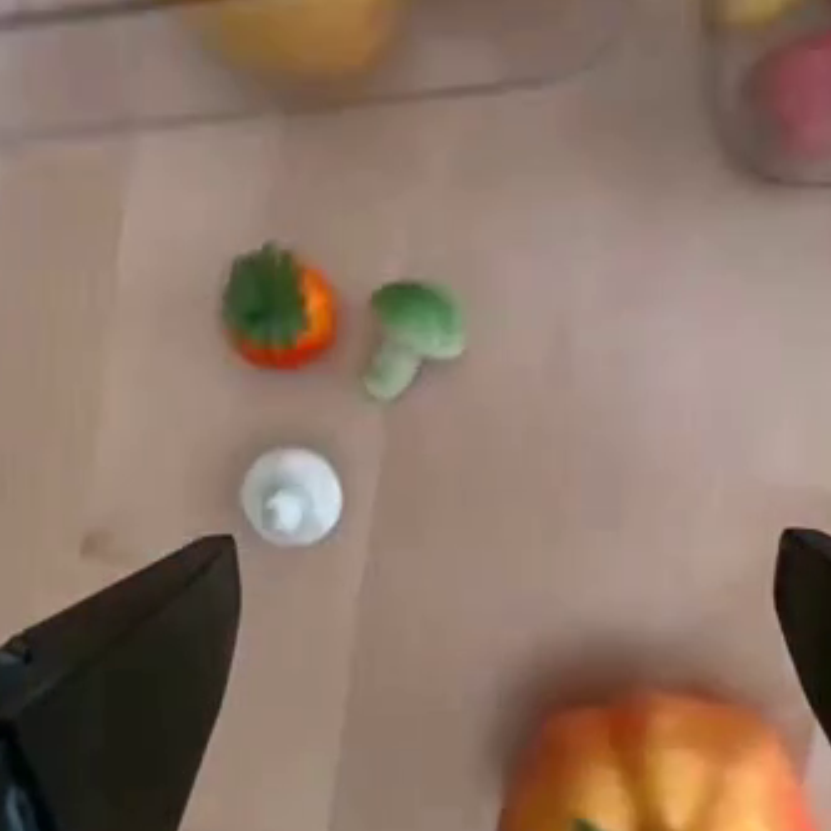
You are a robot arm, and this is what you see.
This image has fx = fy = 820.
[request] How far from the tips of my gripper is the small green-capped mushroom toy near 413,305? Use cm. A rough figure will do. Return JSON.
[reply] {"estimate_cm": 13}
